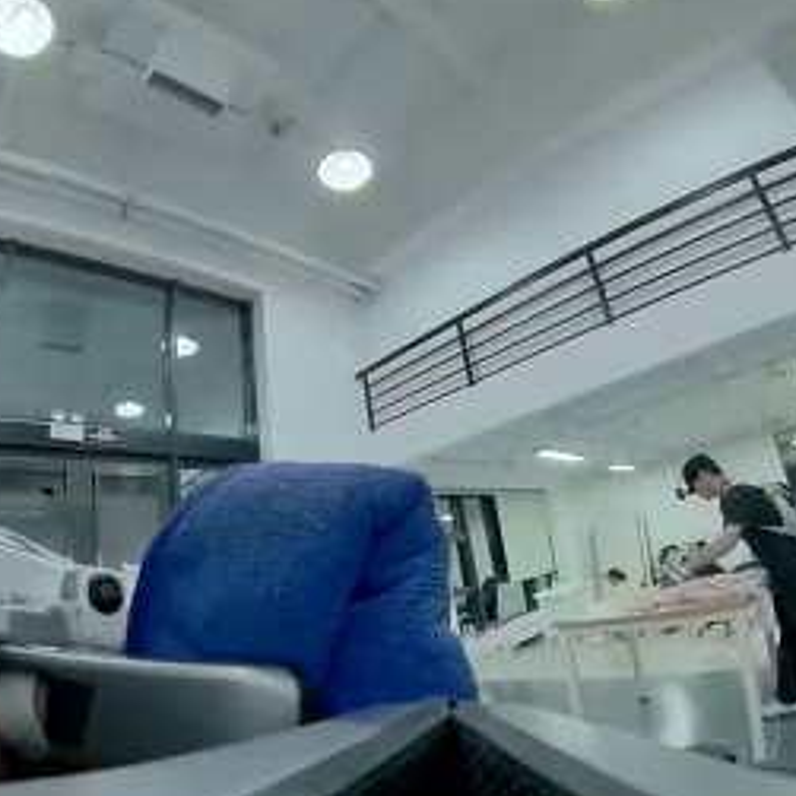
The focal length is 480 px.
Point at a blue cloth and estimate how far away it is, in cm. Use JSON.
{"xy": [306, 566], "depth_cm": 12.7}
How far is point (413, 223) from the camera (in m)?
5.438
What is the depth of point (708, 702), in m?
2.667
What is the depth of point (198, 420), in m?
4.496
